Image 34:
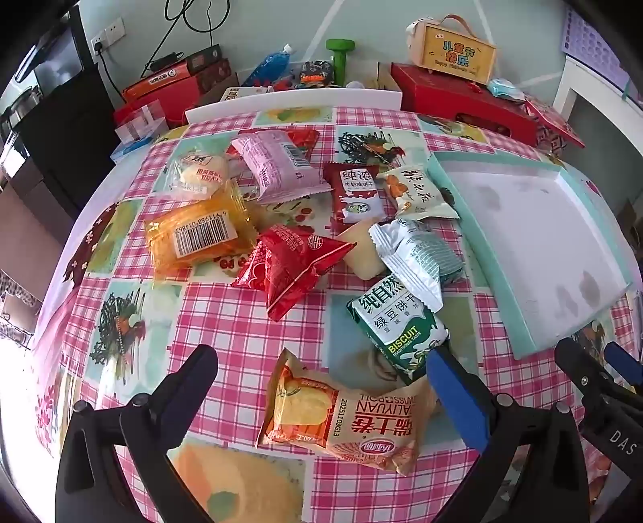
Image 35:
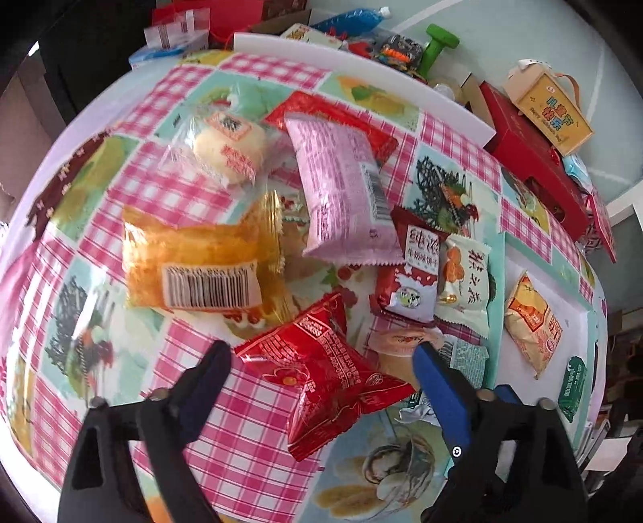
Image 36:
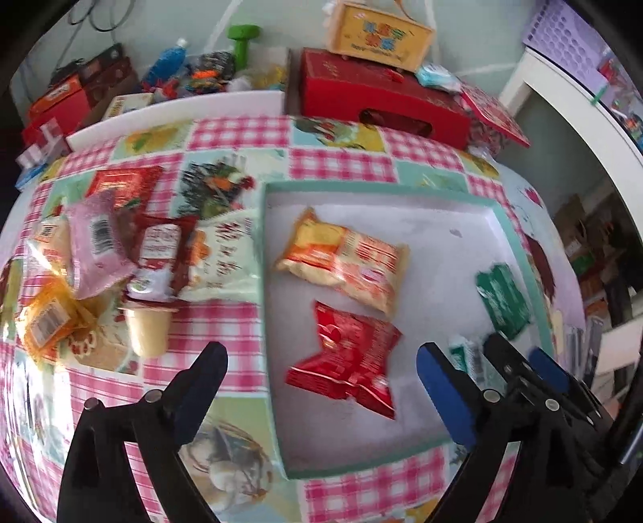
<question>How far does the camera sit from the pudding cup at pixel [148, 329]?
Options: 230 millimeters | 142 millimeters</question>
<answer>142 millimeters</answer>
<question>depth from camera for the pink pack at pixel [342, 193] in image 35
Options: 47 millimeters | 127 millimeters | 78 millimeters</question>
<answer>127 millimeters</answer>
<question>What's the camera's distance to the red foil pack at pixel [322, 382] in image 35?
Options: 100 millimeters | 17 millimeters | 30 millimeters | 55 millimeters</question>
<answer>100 millimeters</answer>
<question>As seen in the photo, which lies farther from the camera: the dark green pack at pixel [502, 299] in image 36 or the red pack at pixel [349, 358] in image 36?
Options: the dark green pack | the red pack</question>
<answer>the dark green pack</answer>
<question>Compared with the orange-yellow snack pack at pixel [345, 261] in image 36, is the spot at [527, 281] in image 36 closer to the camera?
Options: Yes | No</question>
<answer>No</answer>
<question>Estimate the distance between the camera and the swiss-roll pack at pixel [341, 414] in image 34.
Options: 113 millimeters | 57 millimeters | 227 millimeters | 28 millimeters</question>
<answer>113 millimeters</answer>
